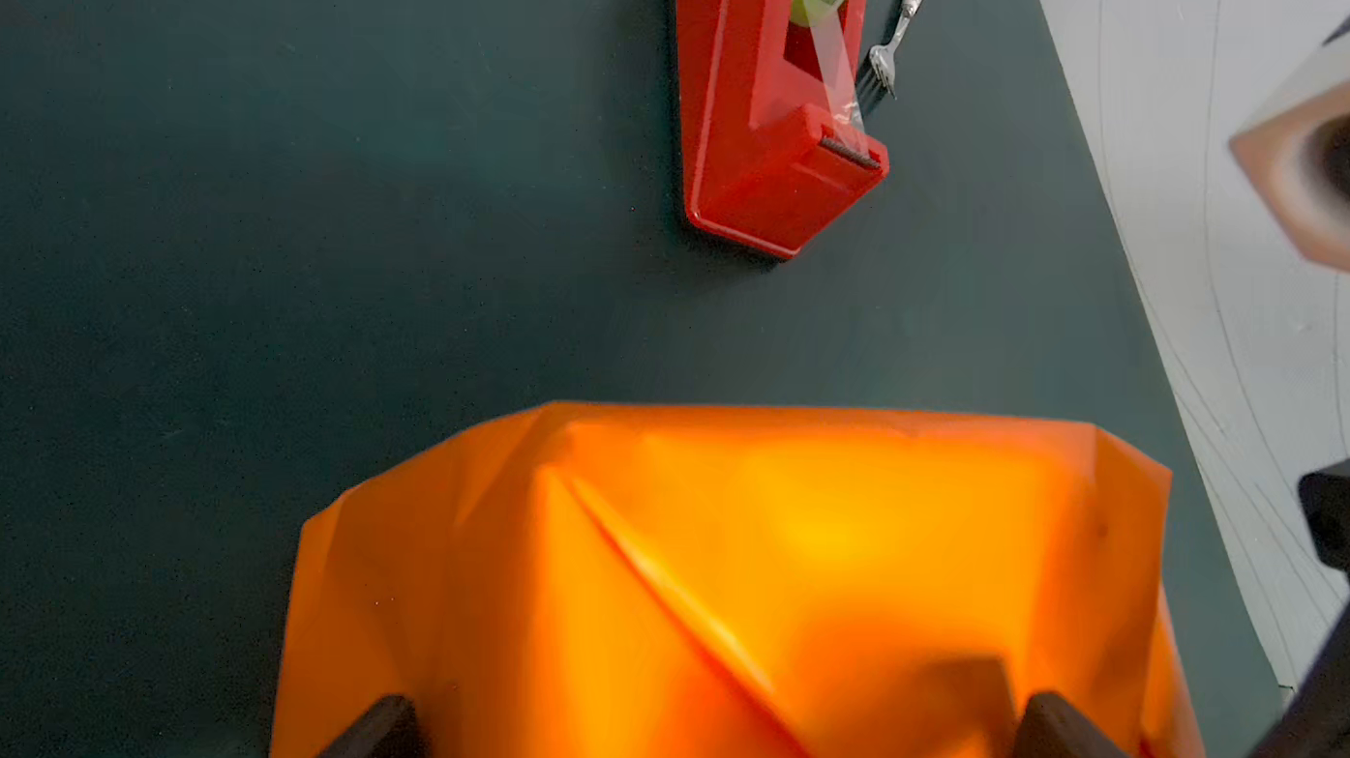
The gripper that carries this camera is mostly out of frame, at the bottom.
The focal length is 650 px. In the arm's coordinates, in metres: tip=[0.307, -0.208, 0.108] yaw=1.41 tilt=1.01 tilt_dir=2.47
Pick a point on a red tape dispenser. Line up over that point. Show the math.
Red tape dispenser: at (762, 61)
Going straight down, the gripper lands at: (710, 743)
Gap right in the picture ≈ 0.065 m
Gap up in the picture ≈ 0.199 m
Picture right, in the arm's axes = (cos(yaw), sin(yaw)) = (cos(1.41), sin(1.41)) = (0.160, 0.987)
Picture up, in the arm's axes = (-sin(yaw), cos(yaw)) = (-0.987, 0.160)
Move = gap right * picture right + gap up * picture up = 0.065 * (0.160, 0.987) + 0.199 * (-0.987, 0.160) = (-0.186, 0.096) m
New position = tip + move = (0.307, -0.208) + (-0.186, 0.096) = (0.121, -0.112) m
Length of the move = sqrt((-0.186)^2 + 0.096^2) = 0.209 m
Lined up before the move (within 0.02 m)? 0.209 >= 0.02, so no
